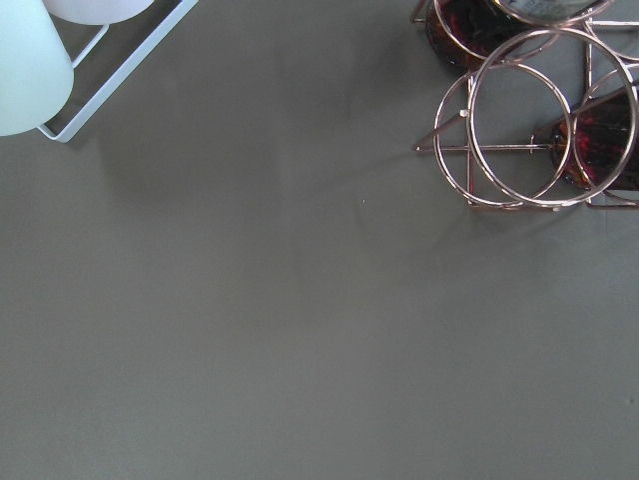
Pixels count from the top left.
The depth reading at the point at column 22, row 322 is 34 centimetres.
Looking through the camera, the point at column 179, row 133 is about 34 centimetres away.
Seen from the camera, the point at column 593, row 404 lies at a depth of 36 centimetres.
